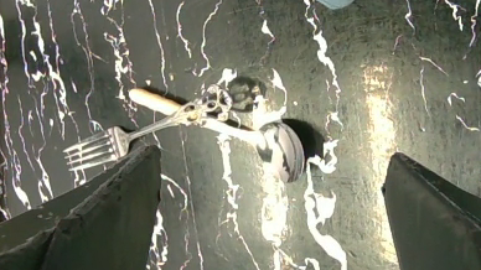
Should the hand be moved left or right to match up with the silver fork seen at (107, 146)? Return JSON. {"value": "left"}
In gripper-forward terms, how far away is the silver fork seen at (107, 146) from the tips (inches)? Return JSON. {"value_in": 6.4}
how far do the fingers have to go forward to get to the spoon seen at (277, 144)
I need it in inches. Return JSON. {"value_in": 3.5}
What left-right shift would put the TCP in line with the spoon seen at (277, 144) (inches)? Return JSON. Use signs: + is right. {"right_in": 0.2}
